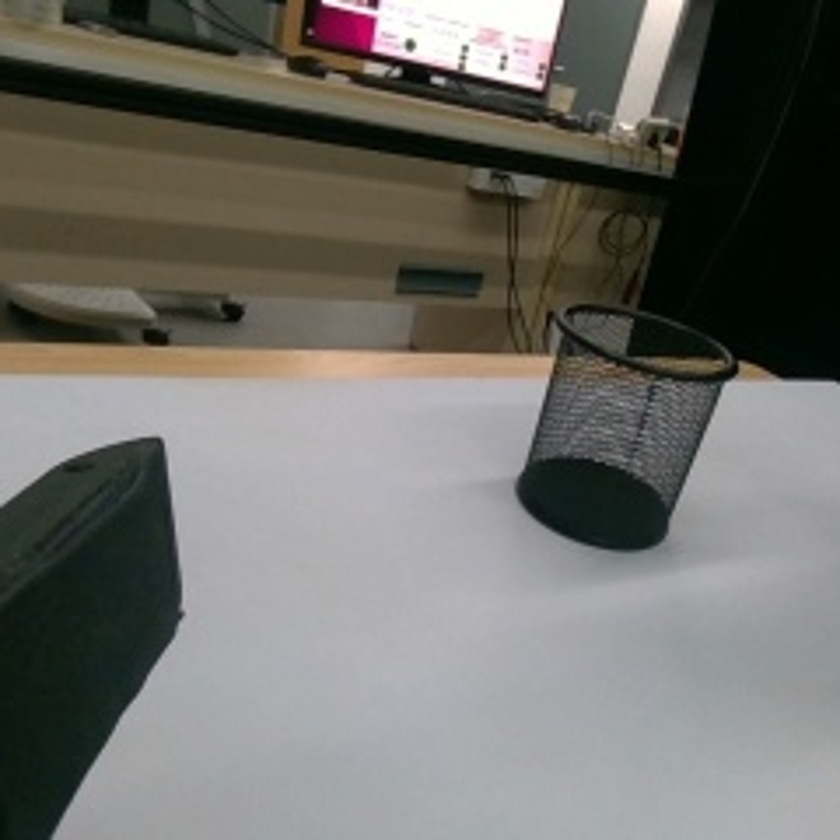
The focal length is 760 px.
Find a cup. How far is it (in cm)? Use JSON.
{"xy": [621, 425], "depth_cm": 34.7}
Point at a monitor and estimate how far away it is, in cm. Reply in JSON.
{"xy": [435, 36], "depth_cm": 174.3}
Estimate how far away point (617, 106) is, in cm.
507.6
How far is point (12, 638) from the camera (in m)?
0.06
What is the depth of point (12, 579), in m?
0.06
